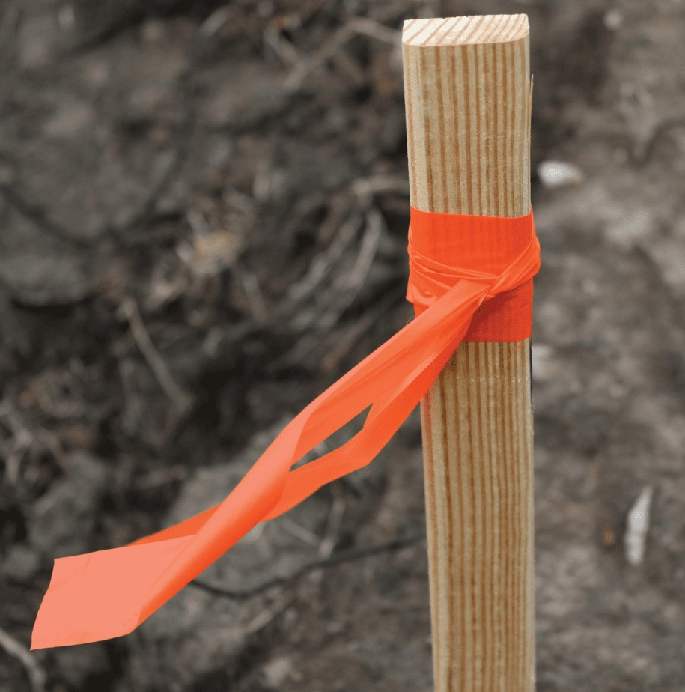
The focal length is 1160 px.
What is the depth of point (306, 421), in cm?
36.6
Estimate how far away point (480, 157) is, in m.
0.355
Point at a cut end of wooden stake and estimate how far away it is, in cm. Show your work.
Pixel: (465, 31)
Edges: (402, 34), (528, 26)
Size in the image = √((528 - 402)² + (34 - 26)²) = 126 px
True size ≈ 3.8 cm
Distance from the camera = focal length × true size / size in the image = 1160 × 3.8 / 126 = 35.0 cm
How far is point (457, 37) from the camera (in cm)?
34.6
